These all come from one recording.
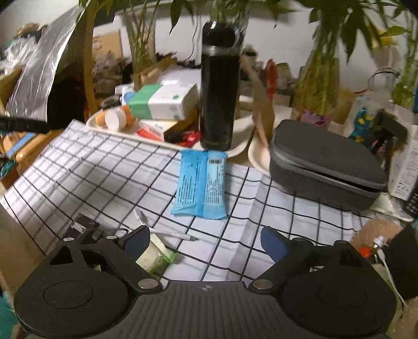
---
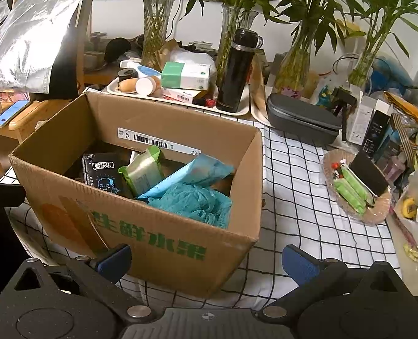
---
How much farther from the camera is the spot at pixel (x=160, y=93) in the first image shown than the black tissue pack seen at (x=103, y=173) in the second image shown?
9.6 cm
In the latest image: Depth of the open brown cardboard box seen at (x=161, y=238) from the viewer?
18.7 cm
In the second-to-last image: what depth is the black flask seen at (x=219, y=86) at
28.5 cm
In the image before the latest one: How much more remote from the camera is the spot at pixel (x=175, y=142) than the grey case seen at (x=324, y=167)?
14.9 cm
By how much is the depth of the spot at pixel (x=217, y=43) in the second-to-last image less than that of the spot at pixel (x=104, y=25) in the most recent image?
86.6 cm
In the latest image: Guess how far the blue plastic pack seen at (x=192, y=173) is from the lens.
27.5 cm
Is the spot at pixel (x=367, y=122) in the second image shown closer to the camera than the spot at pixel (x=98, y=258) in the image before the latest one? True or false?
False
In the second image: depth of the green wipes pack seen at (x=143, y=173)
30.5 cm
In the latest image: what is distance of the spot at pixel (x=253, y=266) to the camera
31.8 cm
